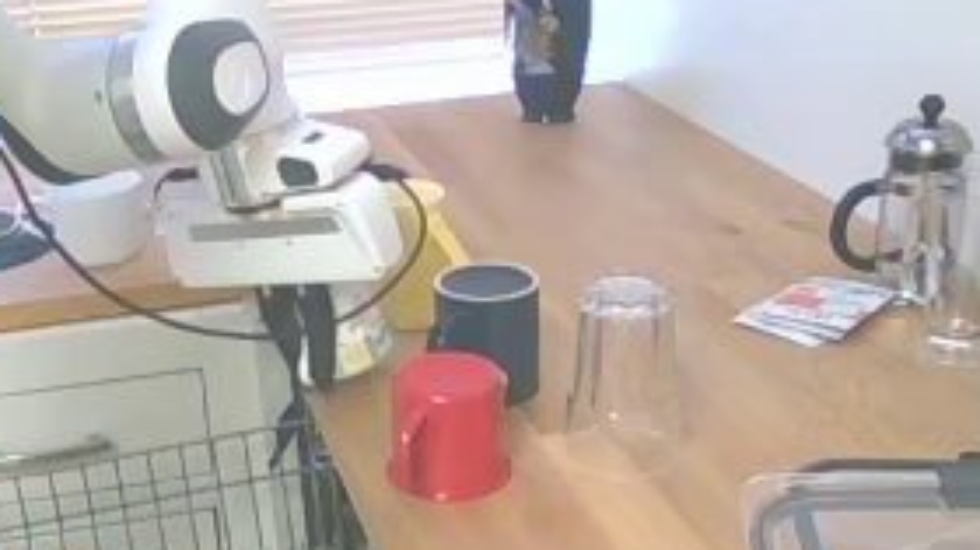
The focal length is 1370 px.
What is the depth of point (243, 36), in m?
0.923
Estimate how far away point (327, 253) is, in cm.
101.8
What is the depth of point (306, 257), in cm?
103.0
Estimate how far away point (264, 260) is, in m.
1.052
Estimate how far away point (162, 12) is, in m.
0.915
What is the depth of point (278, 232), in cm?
103.3
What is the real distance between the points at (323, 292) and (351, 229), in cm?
8.5
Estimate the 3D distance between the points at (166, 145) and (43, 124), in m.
0.088
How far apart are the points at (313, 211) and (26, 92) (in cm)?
22.4
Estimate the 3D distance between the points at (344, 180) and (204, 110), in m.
0.138
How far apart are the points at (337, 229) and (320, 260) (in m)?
0.033
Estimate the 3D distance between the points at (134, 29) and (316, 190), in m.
0.173
